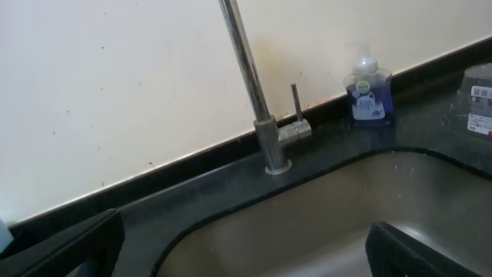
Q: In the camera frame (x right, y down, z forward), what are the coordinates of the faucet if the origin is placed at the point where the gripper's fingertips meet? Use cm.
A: (5.1, -3.9, 32.3)
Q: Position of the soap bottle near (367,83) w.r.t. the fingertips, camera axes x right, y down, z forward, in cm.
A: (22.3, -13.9, 35.8)
